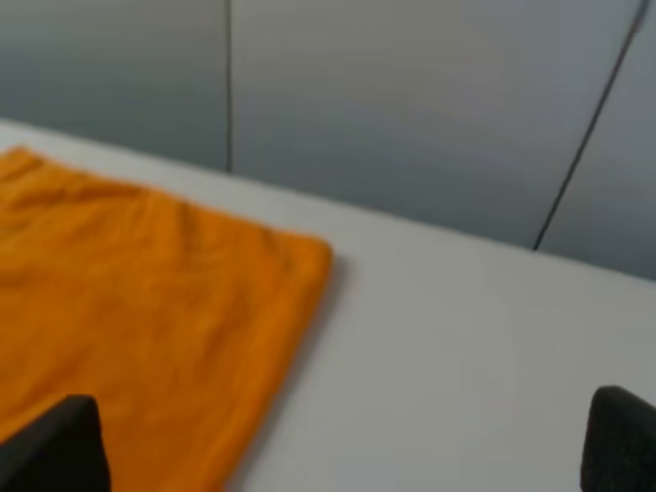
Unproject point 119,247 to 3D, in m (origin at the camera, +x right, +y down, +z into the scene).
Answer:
(-0.170, 0.000, 0.507)

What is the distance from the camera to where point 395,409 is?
444 millimetres

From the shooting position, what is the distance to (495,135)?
646 mm

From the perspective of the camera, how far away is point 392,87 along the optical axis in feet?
2.10

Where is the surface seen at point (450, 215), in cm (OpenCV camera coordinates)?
(14.1, -3.7, 73.2)

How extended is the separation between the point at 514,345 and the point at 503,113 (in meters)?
0.25

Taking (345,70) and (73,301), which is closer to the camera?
(73,301)

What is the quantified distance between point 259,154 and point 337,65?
15.5cm

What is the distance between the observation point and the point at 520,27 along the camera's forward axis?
56.2cm

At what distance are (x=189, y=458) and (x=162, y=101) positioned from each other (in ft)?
1.51

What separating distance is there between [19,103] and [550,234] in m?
0.66

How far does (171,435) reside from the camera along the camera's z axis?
1.316ft

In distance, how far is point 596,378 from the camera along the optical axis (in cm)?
49.2

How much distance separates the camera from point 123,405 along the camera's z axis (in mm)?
410

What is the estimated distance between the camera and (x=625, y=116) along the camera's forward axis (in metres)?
0.59

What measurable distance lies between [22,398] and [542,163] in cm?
51.9

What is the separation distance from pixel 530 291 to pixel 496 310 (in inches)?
1.74

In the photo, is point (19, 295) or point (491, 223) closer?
point (19, 295)

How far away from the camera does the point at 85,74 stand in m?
0.72

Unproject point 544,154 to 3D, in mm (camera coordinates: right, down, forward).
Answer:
(219, -96, 644)

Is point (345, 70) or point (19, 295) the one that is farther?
point (345, 70)
